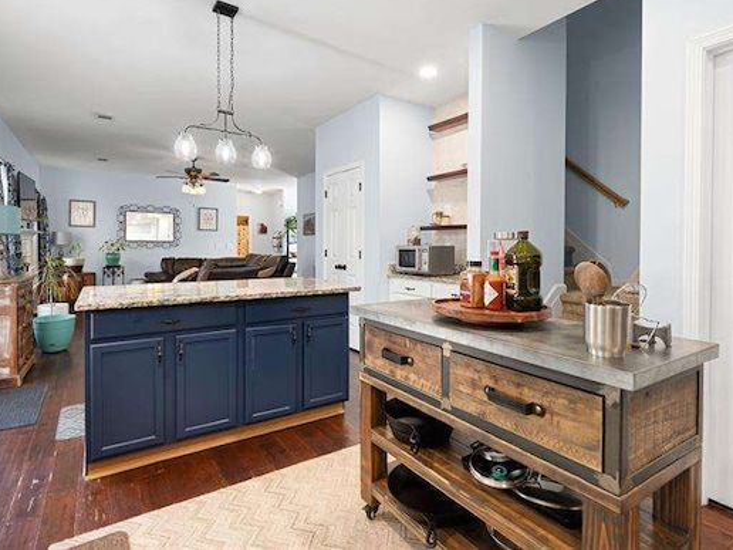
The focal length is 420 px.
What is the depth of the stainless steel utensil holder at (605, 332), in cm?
101.4
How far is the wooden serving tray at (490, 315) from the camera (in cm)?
132.8
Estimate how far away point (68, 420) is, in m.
2.836
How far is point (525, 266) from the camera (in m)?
1.345
